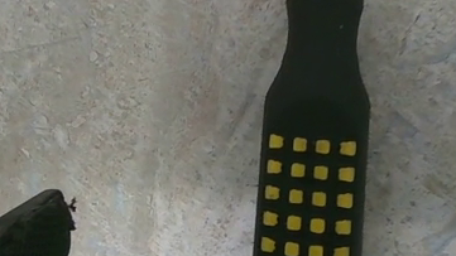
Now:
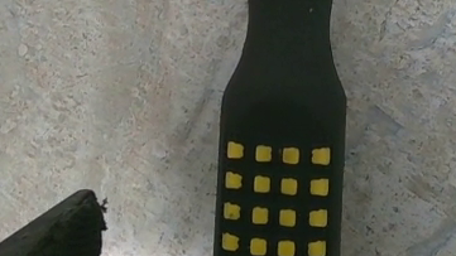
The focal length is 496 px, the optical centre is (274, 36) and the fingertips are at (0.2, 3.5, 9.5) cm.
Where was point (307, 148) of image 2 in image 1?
[336, 141]
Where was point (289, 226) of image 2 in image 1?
[320, 206]
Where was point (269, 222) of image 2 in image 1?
[303, 202]
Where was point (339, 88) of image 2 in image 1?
[364, 95]
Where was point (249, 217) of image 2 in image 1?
[287, 198]
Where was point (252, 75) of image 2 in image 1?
[290, 78]
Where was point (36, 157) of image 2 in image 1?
[101, 148]
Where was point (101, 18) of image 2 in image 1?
[161, 30]
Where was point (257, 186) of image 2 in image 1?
[293, 171]
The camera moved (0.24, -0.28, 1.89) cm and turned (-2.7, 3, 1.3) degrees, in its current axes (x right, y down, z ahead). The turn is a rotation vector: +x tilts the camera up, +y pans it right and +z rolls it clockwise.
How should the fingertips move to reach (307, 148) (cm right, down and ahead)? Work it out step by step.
Same point in image 1: (336, 141)
Lens distortion: small
With the camera's turn undone = (336, 141) rotated by (2.7, -3, -1.3) degrees = (311, 115)
Shift in y = 115 - 148 = -33 px
Pixels from centre = 115 - 36 = 79 px
Depth = (focal length * move down - pixels from centre * move ahead) / shift = (496 * (-0.28) - 79 * 1.89) / (-33) = (-138.88 - 149.31) / (-33) = -288.19 / (-33) = 8.7 cm
Right of the camera = (x - centre x) * depth / focal length = (307 - 274) * 8.7 / 496 = 0.6 cm
Down from the camera = (y - centre y) * depth / focal length = (148 - 36) * 8.7 / 496 = 2.0 cm
Offset = (right, down, depth) - fingertips = (0.6, 2.0, 8.7) - (0.2, 3.5, 9.5) = (0.4, -1.5, -0.8) cm
Is that point where the fingertips would close? maybe
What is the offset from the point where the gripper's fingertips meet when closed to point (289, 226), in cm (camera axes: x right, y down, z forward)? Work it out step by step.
Same point in image 1: (320, 206)
Lens distortion: small
With the camera's turn undone = (320, 206) rotated by (2.7, -3, -1.3) degrees = (297, 179)
Shift in y = 179 - 226 = -47 px
Pixels from centre = 179 - 36 = 143 px
Depth = (focal length * move down - pixels from centre * move ahead) / shift = (496 * (-0.28) - 143 * 1.89) / (-47) = (-138.88 - 270.27) / (-47) = -409.15 / (-47) = 8.7 cm
Right of the camera = (x - centre x) * depth / focal length = (289 - 274) * 8.7 / 496 = 0.3 cm
Down from the camera = (y - centre y) * depth / focal length = (226 - 36) * 8.7 / 496 = 3.3 cm
Offset = (right, down, depth) - fingertips = (0.3, 3.3, 8.7) - (0.2, 3.5, 9.5) = (0.1, -0.2, -0.8) cm
Is that point where the fingertips would close? yes
